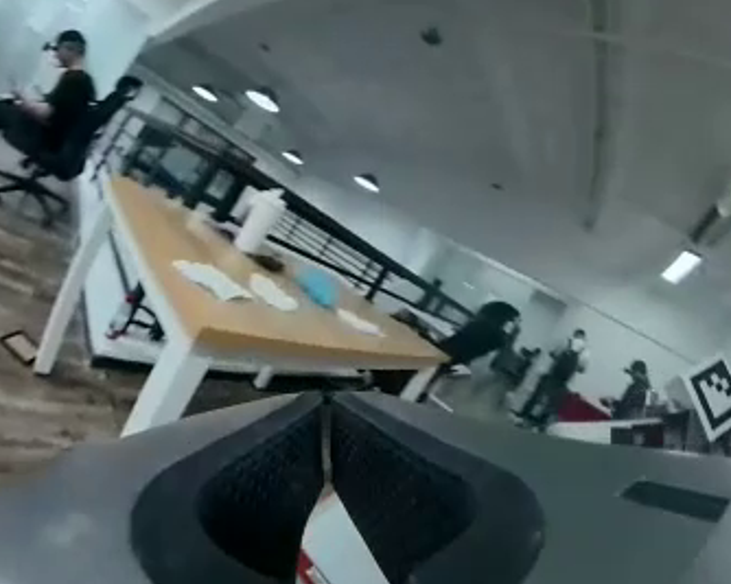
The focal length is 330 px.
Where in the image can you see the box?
[346,582]

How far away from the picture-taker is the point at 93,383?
998mm

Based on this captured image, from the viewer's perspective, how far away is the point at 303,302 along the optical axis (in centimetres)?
81.1

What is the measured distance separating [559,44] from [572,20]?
295mm

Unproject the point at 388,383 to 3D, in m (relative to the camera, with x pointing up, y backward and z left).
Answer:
(-0.474, -1.721, -0.121)

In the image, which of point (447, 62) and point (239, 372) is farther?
point (447, 62)

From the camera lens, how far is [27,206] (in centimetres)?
153.3

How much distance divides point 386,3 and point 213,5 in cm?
171.9

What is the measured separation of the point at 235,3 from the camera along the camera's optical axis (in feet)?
6.23

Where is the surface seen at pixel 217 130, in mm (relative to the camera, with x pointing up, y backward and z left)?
(3314, -5851, 3035)

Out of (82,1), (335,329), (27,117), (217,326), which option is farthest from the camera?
(82,1)

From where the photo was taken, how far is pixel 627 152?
2.91 m

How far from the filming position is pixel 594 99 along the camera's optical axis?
8.347ft

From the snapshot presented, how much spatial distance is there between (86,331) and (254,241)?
98.4cm

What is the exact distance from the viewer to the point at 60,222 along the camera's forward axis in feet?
5.64

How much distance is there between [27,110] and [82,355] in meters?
1.61

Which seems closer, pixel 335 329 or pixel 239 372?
pixel 335 329

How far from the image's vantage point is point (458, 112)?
3.81m
